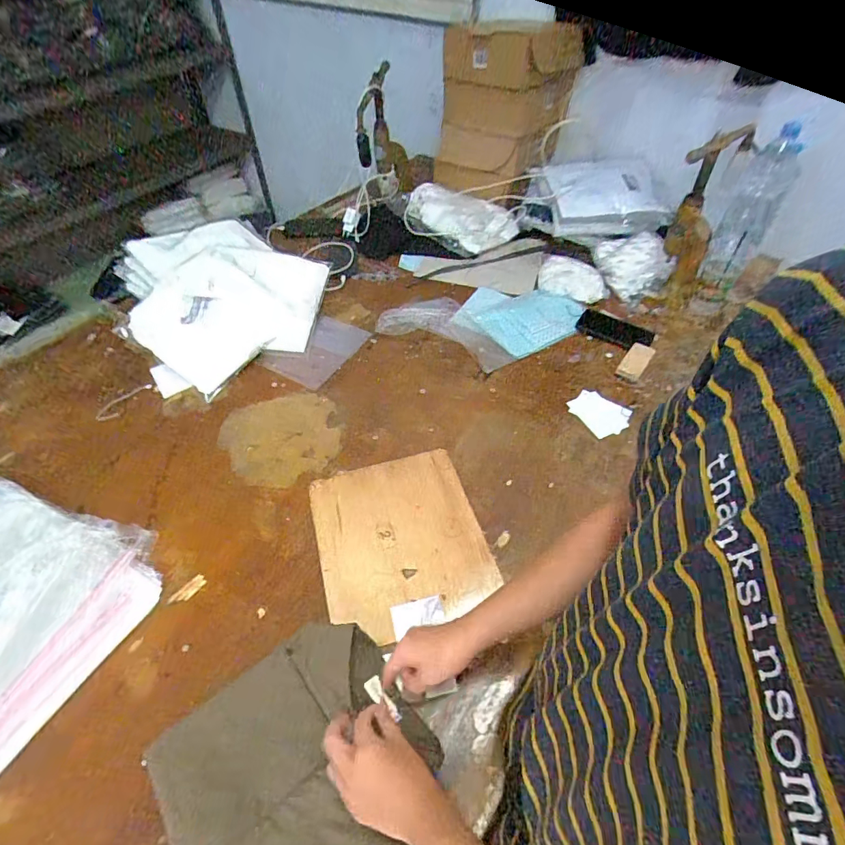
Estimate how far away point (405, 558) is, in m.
0.704
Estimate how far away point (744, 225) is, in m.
0.976
